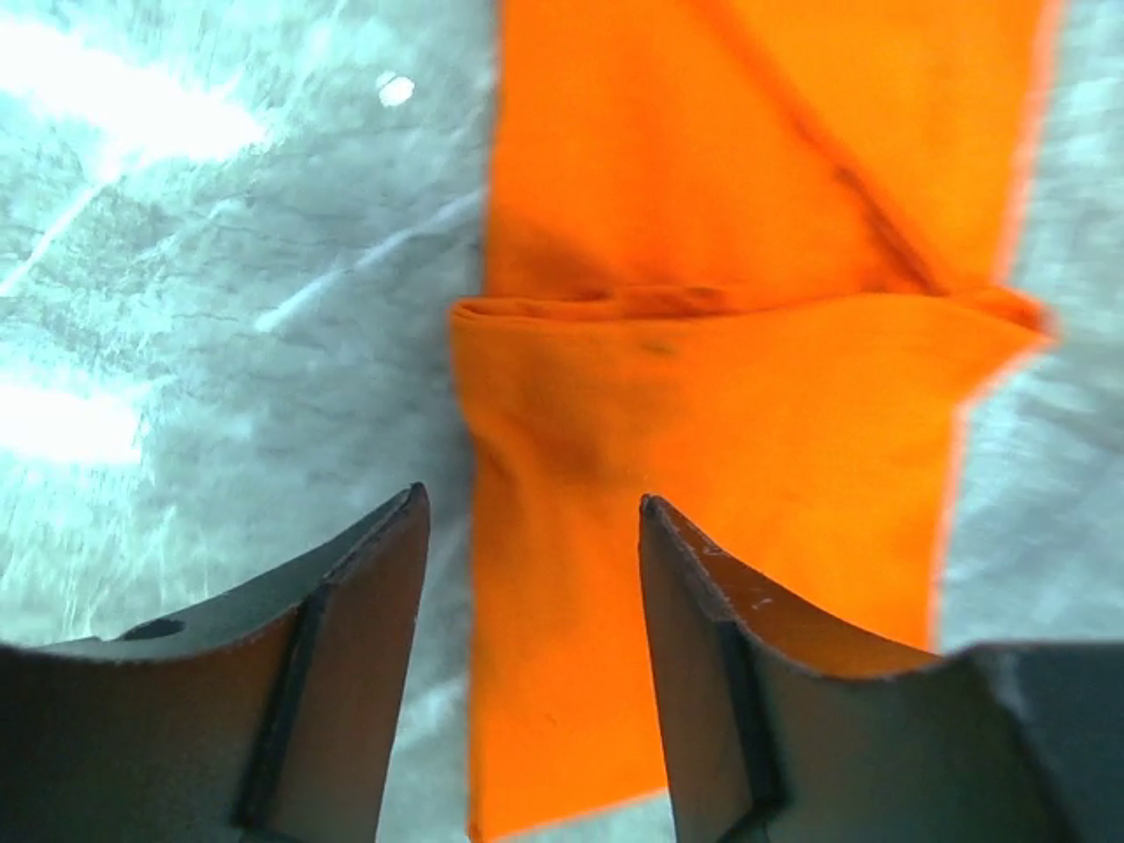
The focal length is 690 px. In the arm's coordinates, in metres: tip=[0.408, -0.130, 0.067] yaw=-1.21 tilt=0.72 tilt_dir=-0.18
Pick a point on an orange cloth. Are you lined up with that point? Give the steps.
Orange cloth: pixel (740, 317)
Where the gripper would land if lowered vertically: (474, 451)
Offset right in the picture: about 0.075 m
Offset up in the picture: about 0.035 m
Picture right, in the arm's axes = (cos(yaw), sin(yaw)) = (cos(-1.21), sin(-1.21)) = (0.353, -0.936)
Picture up, in the arm's axes = (-sin(yaw), cos(yaw)) = (0.936, 0.353)
Move = offset right * picture right + offset up * picture up = 0.075 * (0.353, -0.936) + 0.035 * (0.936, 0.353) = (0.059, -0.058) m
New position = tip + move = (0.408, -0.130) + (0.059, -0.058) = (0.467, -0.188) m
Length of the move = sqrt(0.059^2 + (-0.058)^2) = 0.083 m
Lined up (within 0.02 m)? 0.083 >= 0.02, so no
